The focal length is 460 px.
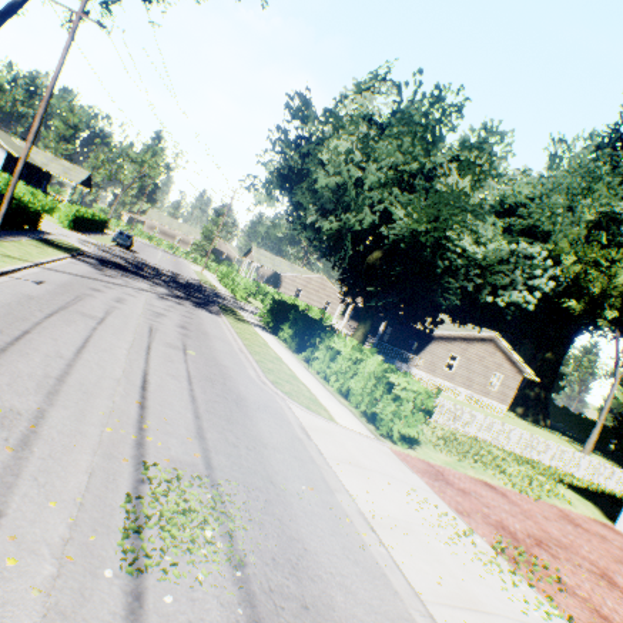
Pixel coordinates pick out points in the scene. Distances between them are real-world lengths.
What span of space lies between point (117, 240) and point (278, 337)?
24600 mm

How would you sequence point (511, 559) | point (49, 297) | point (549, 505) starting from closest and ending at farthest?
point (511, 559), point (49, 297), point (549, 505)

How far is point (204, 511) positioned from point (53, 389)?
11.8ft

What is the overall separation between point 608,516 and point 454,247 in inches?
484

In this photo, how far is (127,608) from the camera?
4031mm

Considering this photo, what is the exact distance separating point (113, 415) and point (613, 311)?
41494mm

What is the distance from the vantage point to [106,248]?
122 ft

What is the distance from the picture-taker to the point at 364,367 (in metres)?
17.4

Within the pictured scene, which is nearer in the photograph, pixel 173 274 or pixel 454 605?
pixel 454 605

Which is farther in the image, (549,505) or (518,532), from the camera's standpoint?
(549,505)

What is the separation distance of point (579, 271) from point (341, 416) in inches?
1559

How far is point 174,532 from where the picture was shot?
17.4 feet

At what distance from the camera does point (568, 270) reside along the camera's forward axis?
43.9 metres

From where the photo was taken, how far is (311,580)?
5.69 meters

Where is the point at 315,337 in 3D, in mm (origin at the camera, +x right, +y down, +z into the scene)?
(133, 1275, 22532)

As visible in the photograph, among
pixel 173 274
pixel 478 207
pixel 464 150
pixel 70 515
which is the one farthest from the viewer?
pixel 173 274

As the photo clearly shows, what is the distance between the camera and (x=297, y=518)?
7.09 m

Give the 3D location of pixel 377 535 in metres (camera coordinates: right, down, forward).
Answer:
(1.07, 3.75, 7.73)

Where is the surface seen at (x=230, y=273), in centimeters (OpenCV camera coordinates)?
(-993, -460, 5426)

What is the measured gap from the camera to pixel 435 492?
38.2 ft

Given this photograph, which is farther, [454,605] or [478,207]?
[478,207]

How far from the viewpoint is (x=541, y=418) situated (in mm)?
55200

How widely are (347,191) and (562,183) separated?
40.6 meters
